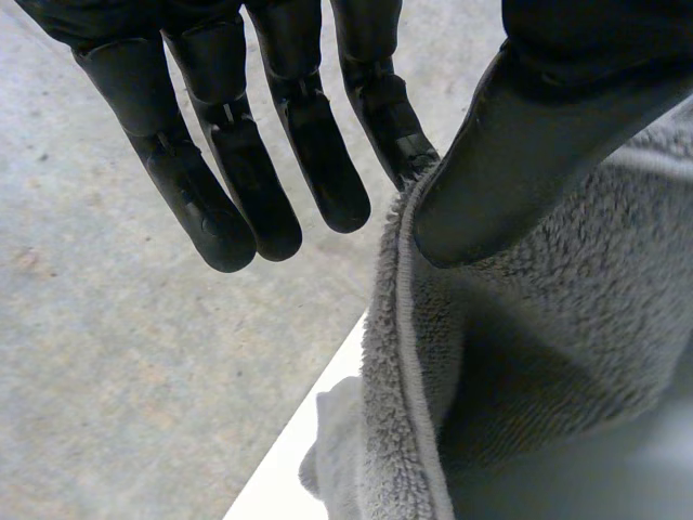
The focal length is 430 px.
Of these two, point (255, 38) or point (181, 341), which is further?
point (255, 38)

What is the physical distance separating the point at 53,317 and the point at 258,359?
0.270 meters

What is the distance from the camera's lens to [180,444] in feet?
1.869

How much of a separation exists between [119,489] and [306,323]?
32.3 centimetres

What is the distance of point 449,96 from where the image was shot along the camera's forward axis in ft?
2.599

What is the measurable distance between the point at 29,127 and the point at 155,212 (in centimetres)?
19.4

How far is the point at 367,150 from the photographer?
0.721 metres

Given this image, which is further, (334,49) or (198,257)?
(334,49)

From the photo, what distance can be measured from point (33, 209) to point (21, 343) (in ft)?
0.572

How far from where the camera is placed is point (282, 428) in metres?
0.613

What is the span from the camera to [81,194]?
1.889 feet

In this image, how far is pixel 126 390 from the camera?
0.559m

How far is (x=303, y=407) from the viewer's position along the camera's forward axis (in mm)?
615

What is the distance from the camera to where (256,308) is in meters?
0.627

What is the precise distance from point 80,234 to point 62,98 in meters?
0.195

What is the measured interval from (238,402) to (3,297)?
327 millimetres

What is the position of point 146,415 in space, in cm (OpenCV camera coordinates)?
(-26.7, 20.2, 56.2)

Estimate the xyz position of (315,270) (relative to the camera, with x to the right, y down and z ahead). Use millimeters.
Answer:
(-50, 10, 664)

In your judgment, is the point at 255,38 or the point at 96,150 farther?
the point at 255,38

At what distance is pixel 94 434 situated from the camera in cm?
54.1

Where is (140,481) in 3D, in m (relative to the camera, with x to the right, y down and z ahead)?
(-0.270, 0.284, 0.549)
